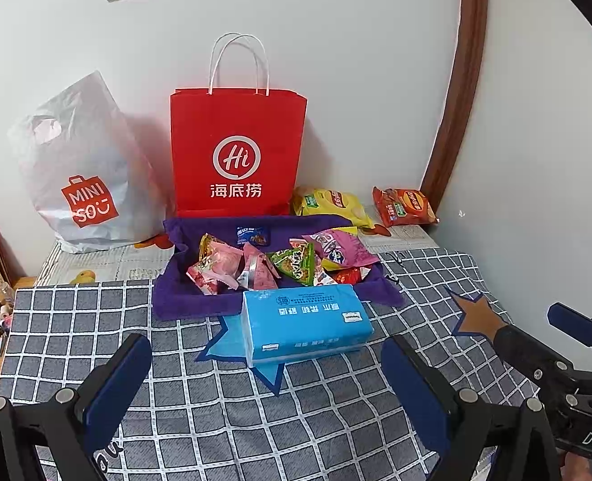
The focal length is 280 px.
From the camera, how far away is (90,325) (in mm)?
302

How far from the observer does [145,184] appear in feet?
1.40

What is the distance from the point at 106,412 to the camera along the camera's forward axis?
5.5 cm

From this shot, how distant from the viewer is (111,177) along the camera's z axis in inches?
14.29

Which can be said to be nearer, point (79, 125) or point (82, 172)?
point (79, 125)

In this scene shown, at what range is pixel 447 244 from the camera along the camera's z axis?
75.0 cm

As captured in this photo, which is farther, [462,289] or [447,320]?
[462,289]

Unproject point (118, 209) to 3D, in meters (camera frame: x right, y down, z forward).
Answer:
(-0.298, -0.057, 0.398)

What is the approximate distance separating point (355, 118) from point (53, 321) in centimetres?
71.7

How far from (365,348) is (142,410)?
0.30 metres

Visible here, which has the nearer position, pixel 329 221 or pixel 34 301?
pixel 34 301

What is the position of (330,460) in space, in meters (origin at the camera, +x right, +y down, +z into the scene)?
(0.045, 0.234, 0.227)

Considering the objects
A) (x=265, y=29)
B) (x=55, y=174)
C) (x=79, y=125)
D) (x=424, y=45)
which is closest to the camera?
(x=79, y=125)

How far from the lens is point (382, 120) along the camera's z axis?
61.9 centimetres

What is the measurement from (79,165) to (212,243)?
0.837 ft

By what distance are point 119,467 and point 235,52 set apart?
656mm

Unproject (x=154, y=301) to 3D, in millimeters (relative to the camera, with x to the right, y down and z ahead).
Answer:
(-191, 81, 335)

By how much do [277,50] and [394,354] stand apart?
0.55 meters

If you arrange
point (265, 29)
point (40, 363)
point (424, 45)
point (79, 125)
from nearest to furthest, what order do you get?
point (40, 363) < point (79, 125) < point (265, 29) < point (424, 45)

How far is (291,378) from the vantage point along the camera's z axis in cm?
31.3

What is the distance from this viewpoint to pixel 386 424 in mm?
268

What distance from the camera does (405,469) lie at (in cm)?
22.4

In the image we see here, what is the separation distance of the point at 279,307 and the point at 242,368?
0.09 meters
